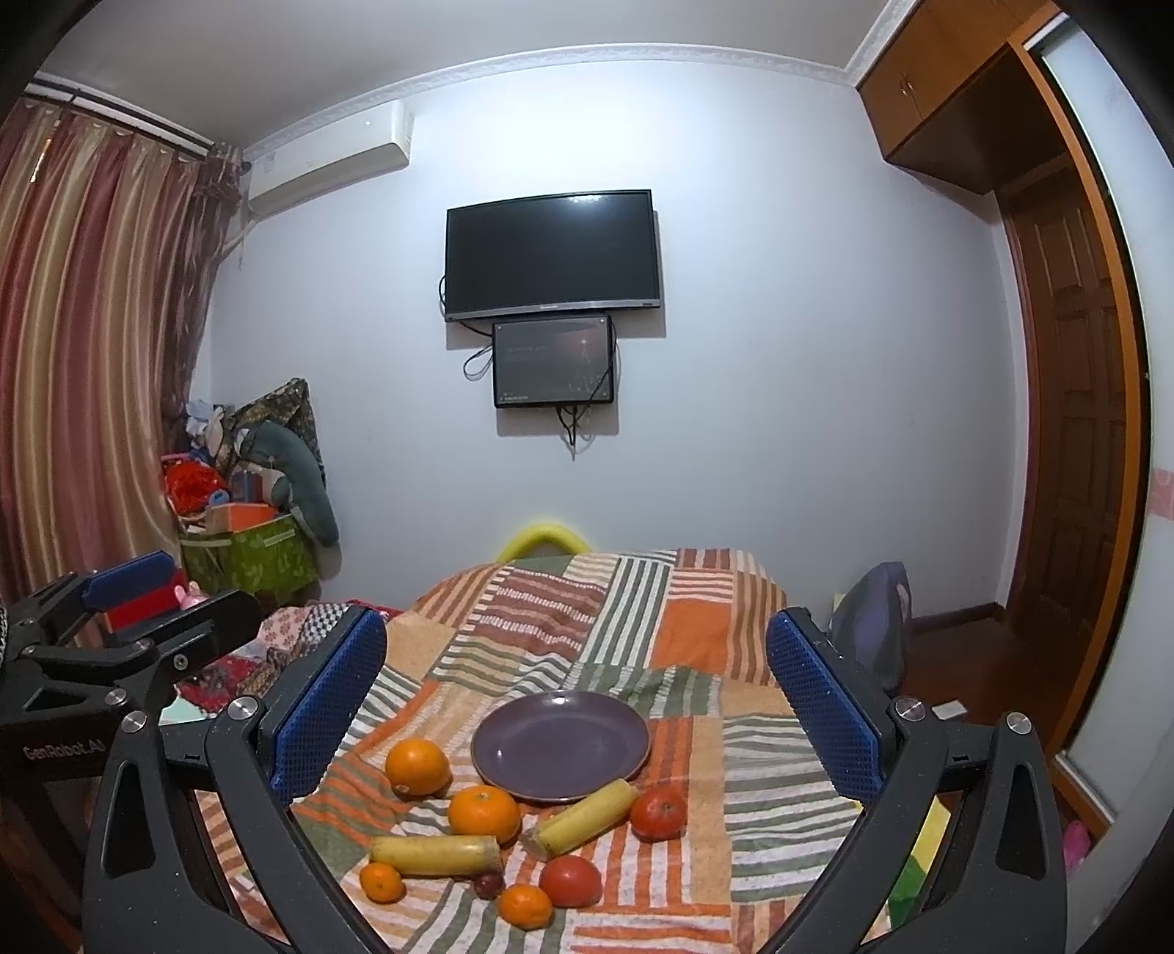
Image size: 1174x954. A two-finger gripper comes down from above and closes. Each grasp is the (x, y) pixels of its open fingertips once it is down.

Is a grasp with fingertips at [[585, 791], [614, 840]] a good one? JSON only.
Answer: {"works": true}

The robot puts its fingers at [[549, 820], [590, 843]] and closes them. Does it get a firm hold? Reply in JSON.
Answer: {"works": true}

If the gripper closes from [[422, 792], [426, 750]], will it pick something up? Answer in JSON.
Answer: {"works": true}

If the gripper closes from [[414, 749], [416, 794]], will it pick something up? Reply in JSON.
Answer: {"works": true}

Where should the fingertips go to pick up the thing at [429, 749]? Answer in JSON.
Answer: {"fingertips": [[380, 767], [457, 769]]}

